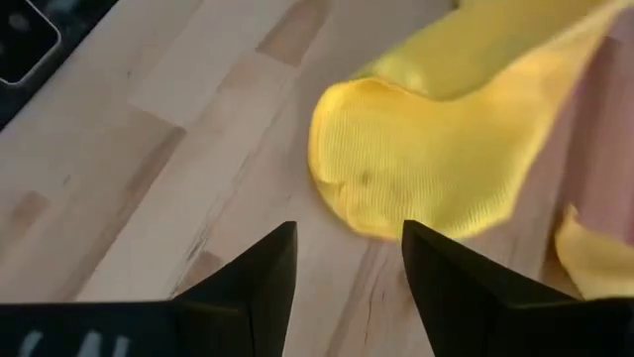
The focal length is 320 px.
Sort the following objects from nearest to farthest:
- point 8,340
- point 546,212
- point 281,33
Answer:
point 8,340 < point 546,212 < point 281,33

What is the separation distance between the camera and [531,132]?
0.658 feet

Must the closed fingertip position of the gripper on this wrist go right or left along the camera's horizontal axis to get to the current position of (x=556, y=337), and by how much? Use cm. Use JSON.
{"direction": "right", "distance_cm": 2.3}

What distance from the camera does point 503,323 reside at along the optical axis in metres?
0.06

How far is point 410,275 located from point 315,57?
0.548 feet

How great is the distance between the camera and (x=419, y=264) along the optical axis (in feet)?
0.30

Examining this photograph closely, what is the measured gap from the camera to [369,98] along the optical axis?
0.20 meters

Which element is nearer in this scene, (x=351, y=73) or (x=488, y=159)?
(x=488, y=159)

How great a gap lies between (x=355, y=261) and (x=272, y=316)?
10.8 cm

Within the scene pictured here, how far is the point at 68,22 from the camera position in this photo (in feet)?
0.64

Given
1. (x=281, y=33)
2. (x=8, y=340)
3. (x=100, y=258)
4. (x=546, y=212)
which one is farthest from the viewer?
(x=281, y=33)

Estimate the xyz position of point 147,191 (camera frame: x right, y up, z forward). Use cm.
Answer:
(-10.0, -0.7, 18.1)

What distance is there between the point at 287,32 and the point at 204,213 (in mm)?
136

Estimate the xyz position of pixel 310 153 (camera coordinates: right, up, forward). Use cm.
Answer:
(-0.7, 1.6, 19.1)

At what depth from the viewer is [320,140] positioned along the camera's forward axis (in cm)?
19.1

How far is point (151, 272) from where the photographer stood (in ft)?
0.55

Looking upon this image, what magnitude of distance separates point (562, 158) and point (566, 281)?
0.252 feet

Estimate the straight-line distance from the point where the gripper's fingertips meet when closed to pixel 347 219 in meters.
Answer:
0.07

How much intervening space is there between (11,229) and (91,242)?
0.04 metres

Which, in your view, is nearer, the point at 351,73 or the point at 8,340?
the point at 8,340

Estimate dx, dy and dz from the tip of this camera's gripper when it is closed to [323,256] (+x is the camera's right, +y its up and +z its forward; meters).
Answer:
(-0.010, -0.023, 0.067)

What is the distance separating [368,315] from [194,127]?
0.15 meters

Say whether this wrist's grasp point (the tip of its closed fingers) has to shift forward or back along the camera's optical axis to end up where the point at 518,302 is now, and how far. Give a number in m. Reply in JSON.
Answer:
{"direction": "back", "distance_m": 0.052}

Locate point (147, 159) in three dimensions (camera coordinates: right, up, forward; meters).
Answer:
(-0.103, 0.012, 0.188)

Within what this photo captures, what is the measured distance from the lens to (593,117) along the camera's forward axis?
21.5 centimetres

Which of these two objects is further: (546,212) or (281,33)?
(281,33)

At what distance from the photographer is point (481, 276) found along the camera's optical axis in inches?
2.68
